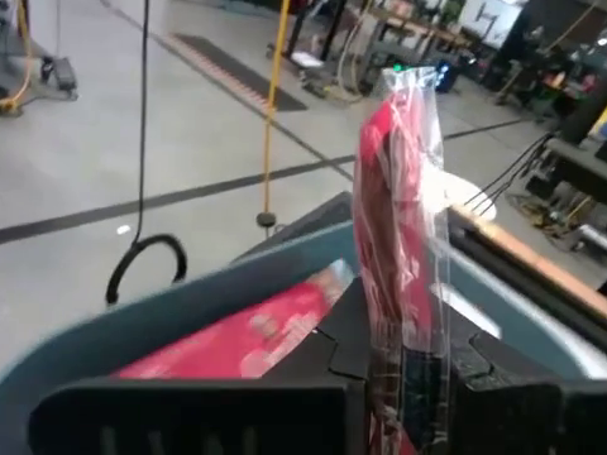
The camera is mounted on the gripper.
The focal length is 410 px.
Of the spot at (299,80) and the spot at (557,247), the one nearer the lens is the spot at (557,247).
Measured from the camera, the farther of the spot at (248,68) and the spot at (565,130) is the spot at (248,68).
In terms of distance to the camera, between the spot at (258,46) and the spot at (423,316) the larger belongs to the spot at (258,46).
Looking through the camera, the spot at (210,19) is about 4.73 meters away.
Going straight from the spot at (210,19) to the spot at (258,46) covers 0.72 meters.
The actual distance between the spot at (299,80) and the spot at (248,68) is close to 0.54 meters.
